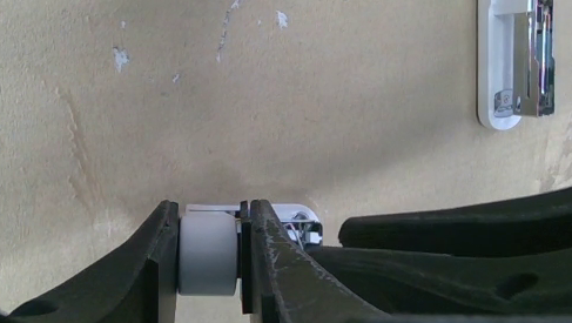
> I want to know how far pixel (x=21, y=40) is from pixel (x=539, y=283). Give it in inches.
I get 6.4 inches.
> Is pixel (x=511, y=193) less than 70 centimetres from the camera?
yes
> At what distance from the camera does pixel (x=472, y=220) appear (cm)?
Around 15.0 centimetres.
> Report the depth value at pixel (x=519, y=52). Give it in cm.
I'd say 26.3 centimetres.
